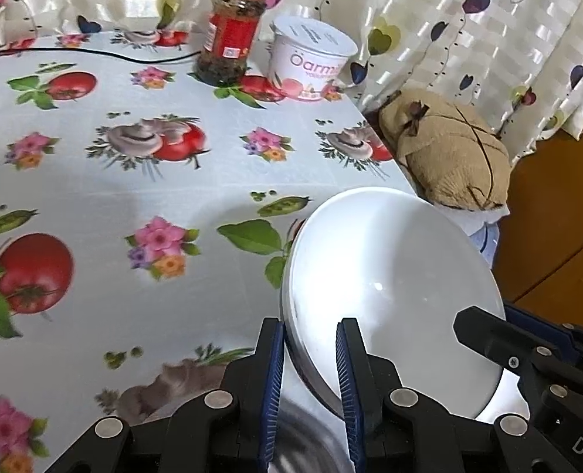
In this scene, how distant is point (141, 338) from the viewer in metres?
0.215

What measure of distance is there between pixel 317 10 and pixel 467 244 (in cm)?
50.3

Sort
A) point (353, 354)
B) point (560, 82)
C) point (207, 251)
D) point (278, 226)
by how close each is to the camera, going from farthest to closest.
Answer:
point (560, 82), point (278, 226), point (207, 251), point (353, 354)

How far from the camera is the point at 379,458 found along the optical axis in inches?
2.49

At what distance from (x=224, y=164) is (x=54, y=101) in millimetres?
219

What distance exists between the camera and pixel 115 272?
23.6 cm

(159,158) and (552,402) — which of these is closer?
(552,402)

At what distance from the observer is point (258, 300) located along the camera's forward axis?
261 millimetres

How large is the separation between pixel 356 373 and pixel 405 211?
10.3 centimetres

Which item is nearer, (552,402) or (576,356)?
(552,402)

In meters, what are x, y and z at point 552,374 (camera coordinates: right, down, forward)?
(0.090, 0.048, 0.094)

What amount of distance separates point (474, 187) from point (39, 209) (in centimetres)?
63.0

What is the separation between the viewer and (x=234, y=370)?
9.4cm

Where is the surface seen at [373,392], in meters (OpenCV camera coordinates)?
(0.019, 0.038, 0.080)

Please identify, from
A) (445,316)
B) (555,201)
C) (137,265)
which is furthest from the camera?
(555,201)

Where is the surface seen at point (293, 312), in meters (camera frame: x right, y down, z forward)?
(0.001, 0.027, 0.126)

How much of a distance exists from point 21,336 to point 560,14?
996 millimetres

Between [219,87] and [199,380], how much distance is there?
0.346m

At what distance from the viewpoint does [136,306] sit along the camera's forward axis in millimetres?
228

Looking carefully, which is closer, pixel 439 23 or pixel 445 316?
pixel 445 316

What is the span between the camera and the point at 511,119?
29.18 inches

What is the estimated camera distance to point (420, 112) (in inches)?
23.77

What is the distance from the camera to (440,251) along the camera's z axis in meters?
0.173
